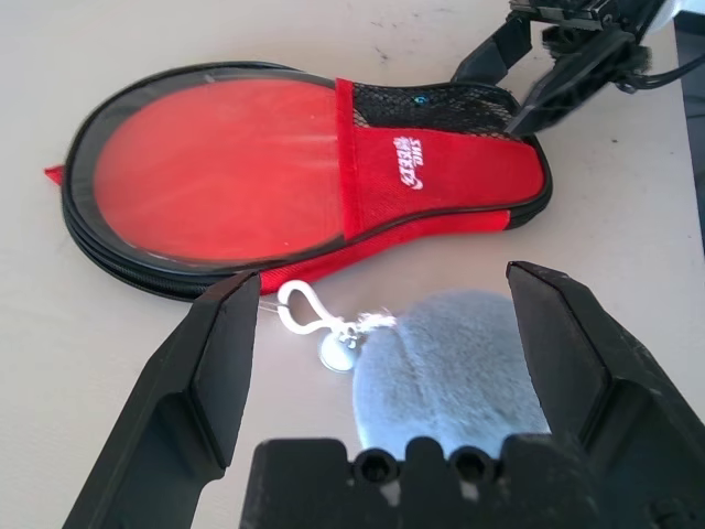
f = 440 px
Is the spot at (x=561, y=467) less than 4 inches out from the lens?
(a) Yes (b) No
(a)
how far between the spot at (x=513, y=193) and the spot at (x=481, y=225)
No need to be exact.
1 inch.
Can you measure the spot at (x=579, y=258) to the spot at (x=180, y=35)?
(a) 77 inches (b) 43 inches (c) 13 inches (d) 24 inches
(c)
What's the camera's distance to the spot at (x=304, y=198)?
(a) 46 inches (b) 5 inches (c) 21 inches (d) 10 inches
(d)
